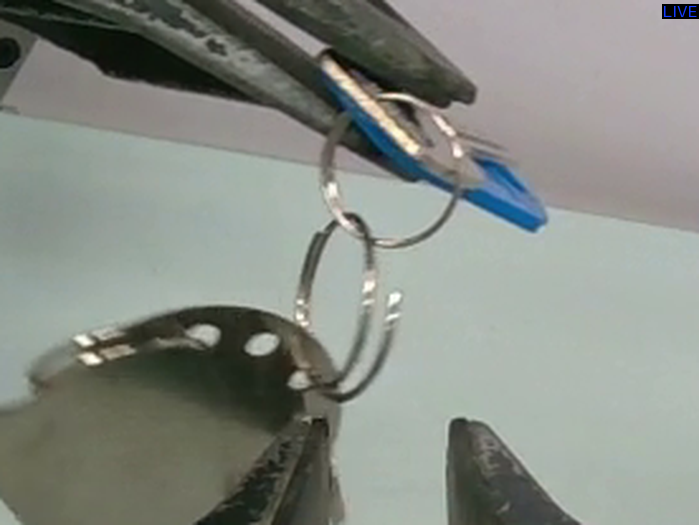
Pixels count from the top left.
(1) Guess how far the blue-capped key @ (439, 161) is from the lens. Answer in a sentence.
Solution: Relative to the camera, the blue-capped key @ (439, 161) sits at a depth of 13.9 cm.
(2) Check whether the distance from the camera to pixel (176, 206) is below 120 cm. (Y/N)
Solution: Y
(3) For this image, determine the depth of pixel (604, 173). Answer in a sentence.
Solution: The camera is separated from pixel (604, 173) by 87.8 cm.
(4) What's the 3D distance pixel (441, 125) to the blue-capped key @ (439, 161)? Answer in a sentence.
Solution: The distance from pixel (441, 125) to the blue-capped key @ (439, 161) is 0.5 cm.
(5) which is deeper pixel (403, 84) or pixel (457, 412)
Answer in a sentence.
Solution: Between pixel (457, 412) and pixel (403, 84), the one that lies farther from the camera is pixel (457, 412).
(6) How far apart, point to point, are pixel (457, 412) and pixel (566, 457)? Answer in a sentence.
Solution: The estimated distance from pixel (566, 457) to pixel (457, 412) is 6.7 cm.
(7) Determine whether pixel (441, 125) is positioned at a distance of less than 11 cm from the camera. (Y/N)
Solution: N
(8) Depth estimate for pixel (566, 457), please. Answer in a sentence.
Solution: Pixel (566, 457) sits 60.4 cm from the camera.
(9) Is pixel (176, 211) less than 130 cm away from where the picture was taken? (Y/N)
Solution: Y
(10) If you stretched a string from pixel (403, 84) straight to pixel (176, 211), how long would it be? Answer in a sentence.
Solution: The distance from pixel (403, 84) to pixel (176, 211) is 53.6 cm.
